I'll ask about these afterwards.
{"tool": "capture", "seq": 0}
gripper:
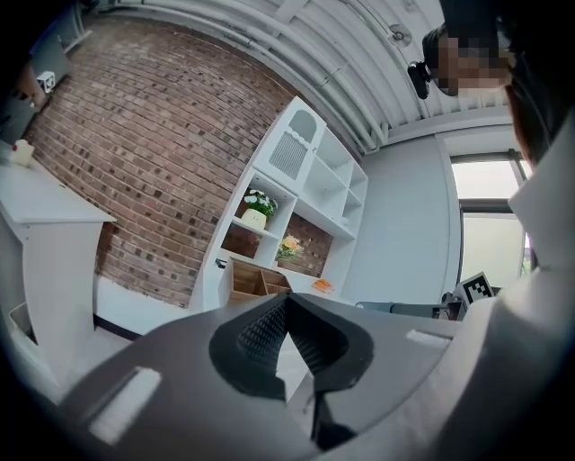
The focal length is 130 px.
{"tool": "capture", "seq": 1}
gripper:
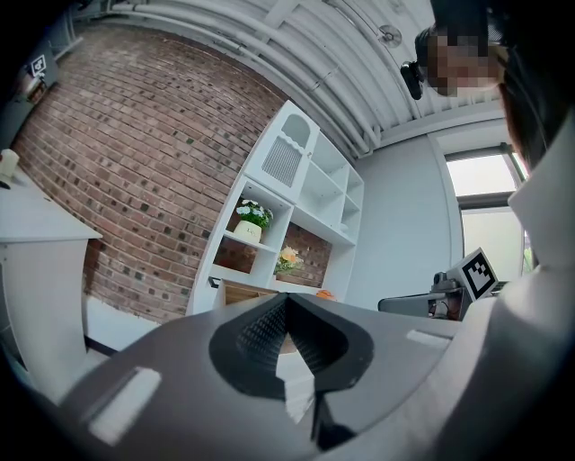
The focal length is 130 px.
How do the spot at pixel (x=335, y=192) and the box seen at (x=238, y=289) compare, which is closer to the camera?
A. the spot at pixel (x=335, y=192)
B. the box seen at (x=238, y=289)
B
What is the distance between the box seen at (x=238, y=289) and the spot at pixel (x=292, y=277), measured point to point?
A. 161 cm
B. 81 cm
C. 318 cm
B
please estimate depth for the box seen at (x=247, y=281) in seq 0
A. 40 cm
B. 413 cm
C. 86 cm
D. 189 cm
A
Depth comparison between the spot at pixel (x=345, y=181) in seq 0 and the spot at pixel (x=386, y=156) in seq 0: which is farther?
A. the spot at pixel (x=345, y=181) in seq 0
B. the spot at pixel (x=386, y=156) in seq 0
B
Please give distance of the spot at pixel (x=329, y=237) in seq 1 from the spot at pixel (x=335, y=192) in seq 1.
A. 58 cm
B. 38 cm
B
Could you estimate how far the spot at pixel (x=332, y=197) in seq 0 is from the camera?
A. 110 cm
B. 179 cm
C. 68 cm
A
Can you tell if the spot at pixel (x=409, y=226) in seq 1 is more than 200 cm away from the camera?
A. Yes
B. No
B
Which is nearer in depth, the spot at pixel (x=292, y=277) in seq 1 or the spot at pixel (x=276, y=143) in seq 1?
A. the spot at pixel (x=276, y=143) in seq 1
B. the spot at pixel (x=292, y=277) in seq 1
A
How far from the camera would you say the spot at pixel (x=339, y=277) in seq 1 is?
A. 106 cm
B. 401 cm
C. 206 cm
A
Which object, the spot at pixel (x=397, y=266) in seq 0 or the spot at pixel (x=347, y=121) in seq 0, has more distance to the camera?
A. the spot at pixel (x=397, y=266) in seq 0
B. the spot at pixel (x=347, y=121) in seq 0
B
